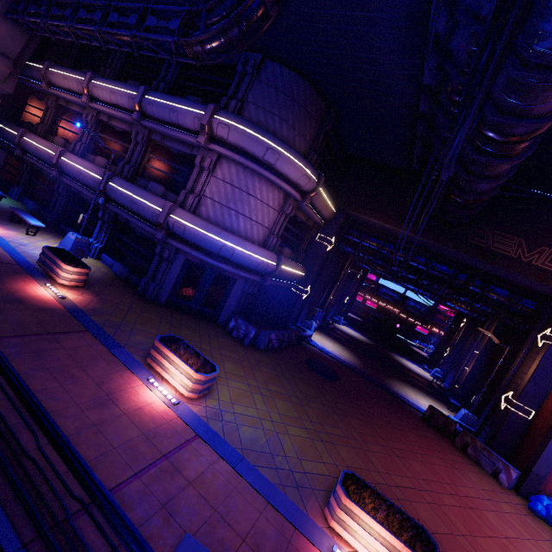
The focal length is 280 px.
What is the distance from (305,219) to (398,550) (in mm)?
15264

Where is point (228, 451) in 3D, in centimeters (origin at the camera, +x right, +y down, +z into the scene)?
(-115, 428, 673)

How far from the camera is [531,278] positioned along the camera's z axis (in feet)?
45.8

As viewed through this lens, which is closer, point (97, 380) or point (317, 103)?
point (97, 380)

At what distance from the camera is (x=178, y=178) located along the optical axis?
14.0 meters

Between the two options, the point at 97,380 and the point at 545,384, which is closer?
the point at 97,380

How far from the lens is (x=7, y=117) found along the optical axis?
68.2 ft

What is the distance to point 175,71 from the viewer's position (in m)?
14.5

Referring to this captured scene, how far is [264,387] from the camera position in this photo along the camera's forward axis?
415 inches

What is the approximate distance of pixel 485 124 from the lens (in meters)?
7.84

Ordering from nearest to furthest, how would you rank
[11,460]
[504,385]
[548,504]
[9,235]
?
[11,460] → [548,504] → [9,235] → [504,385]

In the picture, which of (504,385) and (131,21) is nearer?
(131,21)

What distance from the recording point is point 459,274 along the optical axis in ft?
60.1

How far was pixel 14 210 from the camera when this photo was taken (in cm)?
1459

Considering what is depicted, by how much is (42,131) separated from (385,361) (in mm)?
32162

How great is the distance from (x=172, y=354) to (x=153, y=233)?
7190 mm

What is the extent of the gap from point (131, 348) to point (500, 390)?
63.9ft

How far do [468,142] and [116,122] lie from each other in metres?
17.9

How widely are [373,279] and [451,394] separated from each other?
3138 centimetres

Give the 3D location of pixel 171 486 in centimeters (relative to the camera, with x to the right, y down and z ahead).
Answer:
(-201, 402, 529)

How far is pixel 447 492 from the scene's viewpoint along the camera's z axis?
9562 millimetres

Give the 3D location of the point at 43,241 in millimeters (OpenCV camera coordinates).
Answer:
(-12113, -1820, 14383)

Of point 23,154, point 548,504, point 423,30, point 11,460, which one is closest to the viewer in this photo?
point 11,460
